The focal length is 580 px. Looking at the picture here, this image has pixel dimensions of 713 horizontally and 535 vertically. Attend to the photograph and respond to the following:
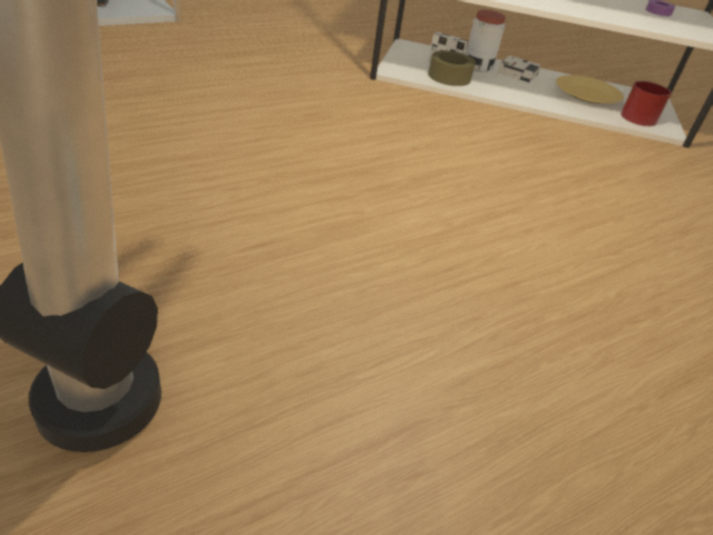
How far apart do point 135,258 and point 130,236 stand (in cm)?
5.1

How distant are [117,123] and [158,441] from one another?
73.2 cm

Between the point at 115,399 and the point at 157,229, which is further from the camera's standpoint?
the point at 157,229

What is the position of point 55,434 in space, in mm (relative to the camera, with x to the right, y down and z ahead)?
(-299, 165, 576)

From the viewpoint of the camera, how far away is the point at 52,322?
1.673 feet

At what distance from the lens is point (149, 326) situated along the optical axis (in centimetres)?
58.0

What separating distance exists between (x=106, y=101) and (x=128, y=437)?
81.9 centimetres

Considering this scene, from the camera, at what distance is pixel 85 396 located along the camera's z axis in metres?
0.578

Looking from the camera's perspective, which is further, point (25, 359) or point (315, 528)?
point (25, 359)

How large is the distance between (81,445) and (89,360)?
0.127 m

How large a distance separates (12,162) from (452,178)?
815 mm

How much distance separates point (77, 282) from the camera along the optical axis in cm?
49.6

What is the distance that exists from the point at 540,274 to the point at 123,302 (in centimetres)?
63.6

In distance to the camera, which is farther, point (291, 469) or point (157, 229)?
point (157, 229)

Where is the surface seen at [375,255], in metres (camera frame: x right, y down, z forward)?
(0.030, -0.018, 0.903)

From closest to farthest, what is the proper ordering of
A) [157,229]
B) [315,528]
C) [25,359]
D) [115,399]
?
[315,528]
[115,399]
[25,359]
[157,229]

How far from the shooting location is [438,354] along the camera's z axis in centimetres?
75.9

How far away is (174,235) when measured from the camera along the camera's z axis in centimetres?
88.2

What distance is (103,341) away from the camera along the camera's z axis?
52.0 centimetres

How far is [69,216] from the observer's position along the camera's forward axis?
46.0 centimetres

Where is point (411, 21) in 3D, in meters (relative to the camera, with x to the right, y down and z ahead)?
(0.174, -0.777, 1.837)

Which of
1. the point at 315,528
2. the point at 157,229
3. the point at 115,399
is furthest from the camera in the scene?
the point at 157,229

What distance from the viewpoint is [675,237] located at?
104.7 cm
